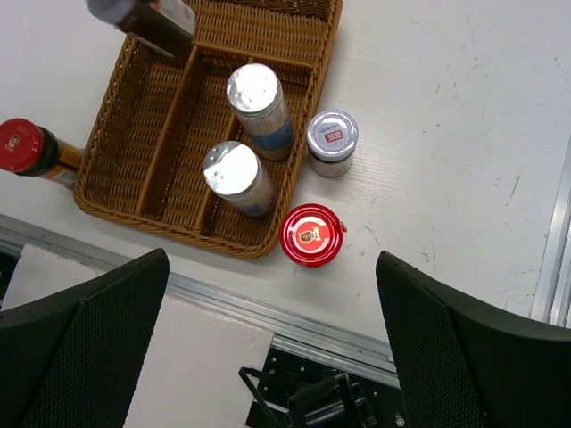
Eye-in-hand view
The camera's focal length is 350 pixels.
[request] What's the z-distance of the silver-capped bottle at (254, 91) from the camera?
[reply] Around 36.4cm.
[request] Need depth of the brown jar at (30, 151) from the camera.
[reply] 40.9cm, roughly.
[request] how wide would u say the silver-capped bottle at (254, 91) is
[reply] I'd estimate 5.4cm.
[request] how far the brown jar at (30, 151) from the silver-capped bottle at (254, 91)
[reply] ~27.9cm
